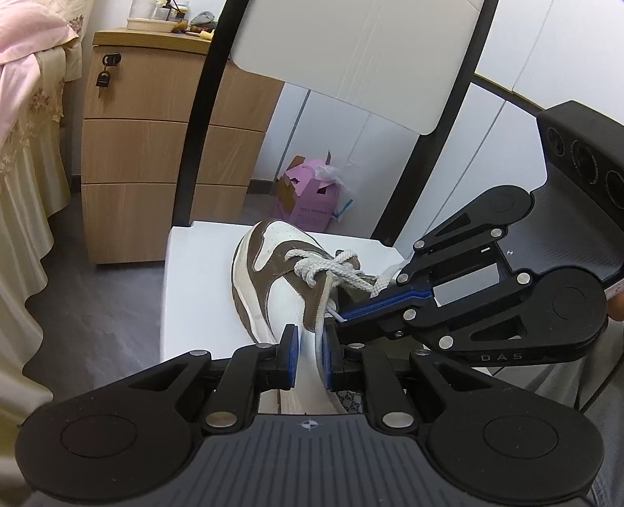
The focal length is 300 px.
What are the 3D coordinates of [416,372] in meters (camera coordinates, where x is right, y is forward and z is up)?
(0.034, 0.089, -0.039)

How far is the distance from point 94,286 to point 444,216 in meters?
0.87

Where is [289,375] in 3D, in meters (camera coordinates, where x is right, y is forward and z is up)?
(-0.008, 0.100, -0.043)

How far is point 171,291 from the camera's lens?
248 millimetres

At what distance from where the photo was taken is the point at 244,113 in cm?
56.8

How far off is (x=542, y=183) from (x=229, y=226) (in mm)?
549

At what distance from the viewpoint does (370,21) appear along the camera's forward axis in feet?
0.86

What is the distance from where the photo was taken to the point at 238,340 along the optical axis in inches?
9.37

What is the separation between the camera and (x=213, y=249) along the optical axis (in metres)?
0.32

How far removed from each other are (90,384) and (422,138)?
29.82 inches

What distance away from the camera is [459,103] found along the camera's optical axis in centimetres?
35.8

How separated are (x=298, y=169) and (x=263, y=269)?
736 mm

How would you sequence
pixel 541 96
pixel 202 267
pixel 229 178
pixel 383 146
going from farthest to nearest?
pixel 383 146 > pixel 229 178 > pixel 541 96 > pixel 202 267

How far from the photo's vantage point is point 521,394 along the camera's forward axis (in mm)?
58

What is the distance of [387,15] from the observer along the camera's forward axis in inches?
10.29

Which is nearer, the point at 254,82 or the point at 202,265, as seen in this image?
the point at 202,265

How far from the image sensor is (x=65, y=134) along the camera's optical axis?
56.9 cm

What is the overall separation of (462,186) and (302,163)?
519mm

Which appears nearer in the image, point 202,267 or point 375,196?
point 202,267

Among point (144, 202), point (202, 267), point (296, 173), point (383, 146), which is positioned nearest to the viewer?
point (202, 267)

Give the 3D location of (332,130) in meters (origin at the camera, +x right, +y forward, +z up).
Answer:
(0.068, 0.945, 0.411)

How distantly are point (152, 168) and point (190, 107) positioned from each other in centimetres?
14.9

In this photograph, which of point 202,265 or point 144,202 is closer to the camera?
point 202,265
